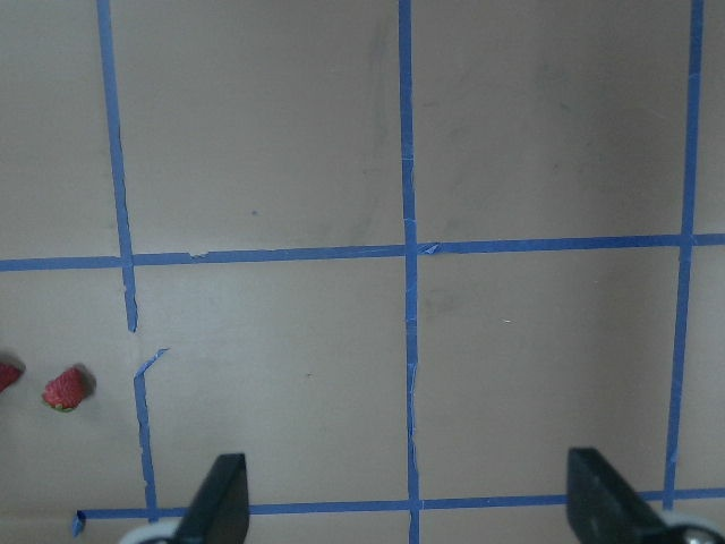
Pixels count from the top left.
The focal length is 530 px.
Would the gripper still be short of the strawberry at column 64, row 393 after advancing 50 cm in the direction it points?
nope
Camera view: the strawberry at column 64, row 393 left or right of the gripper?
left
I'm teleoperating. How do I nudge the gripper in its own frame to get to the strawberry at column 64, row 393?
left by 26.9 cm / down by 7.3 cm / forward by 27.4 cm
